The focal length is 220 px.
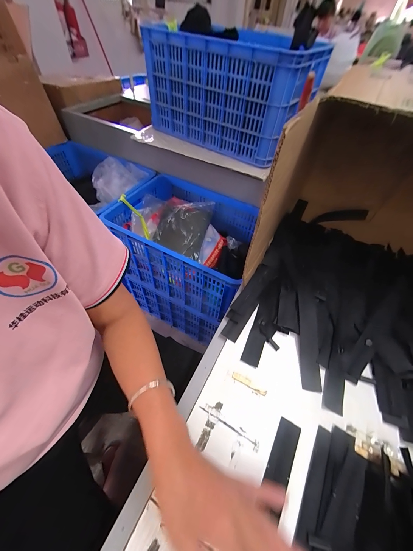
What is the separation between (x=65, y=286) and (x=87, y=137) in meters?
1.15

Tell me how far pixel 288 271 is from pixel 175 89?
78.4 cm

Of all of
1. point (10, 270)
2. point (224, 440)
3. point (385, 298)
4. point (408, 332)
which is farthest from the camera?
point (385, 298)

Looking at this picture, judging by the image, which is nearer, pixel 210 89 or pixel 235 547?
pixel 235 547

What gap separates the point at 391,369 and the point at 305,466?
0.701 ft

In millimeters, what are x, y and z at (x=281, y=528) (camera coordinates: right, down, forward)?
(78, 263, 229)

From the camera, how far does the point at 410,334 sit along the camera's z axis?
0.40m

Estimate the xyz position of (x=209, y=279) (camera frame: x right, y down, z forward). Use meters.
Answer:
(0.011, 0.012, 0.744)

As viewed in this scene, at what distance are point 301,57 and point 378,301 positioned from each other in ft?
2.21

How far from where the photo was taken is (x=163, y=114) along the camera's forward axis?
893mm

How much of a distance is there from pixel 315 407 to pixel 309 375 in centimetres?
4.5

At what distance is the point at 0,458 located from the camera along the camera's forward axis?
243 mm

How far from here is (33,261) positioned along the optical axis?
0.608 ft

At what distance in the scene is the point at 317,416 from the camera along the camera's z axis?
1.109ft

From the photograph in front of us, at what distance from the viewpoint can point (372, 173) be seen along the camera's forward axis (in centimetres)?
53.6

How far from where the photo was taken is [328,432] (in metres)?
0.33

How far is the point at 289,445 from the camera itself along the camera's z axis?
316 millimetres

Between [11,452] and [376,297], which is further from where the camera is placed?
[376,297]

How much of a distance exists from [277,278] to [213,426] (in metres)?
0.30

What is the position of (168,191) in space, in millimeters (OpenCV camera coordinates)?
(-177, -395, 1038)

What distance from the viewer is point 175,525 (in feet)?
0.69

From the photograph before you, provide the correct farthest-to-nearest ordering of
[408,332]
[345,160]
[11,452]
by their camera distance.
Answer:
1. [345,160]
2. [408,332]
3. [11,452]

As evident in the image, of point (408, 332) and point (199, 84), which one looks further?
point (199, 84)
